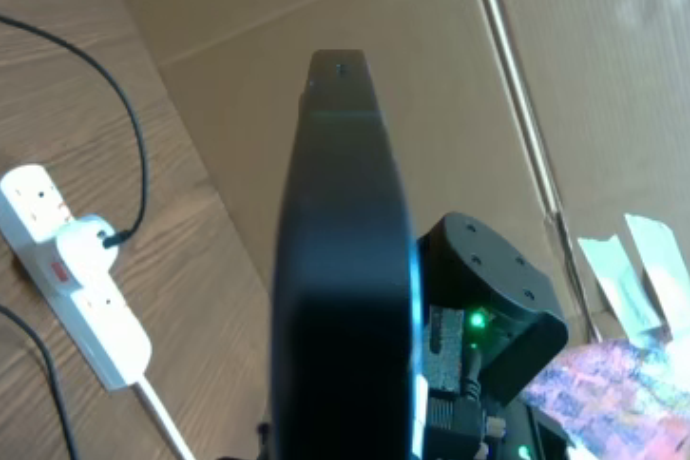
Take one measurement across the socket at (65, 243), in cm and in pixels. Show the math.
Actual span ≈ 20.2 cm
Edges: (16, 170), (146, 364)
Span in pixels = √((146 - 16)² + (364 - 170)²) = 234 px
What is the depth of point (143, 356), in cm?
56.5
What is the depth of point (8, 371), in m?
0.452
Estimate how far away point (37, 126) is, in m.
0.568
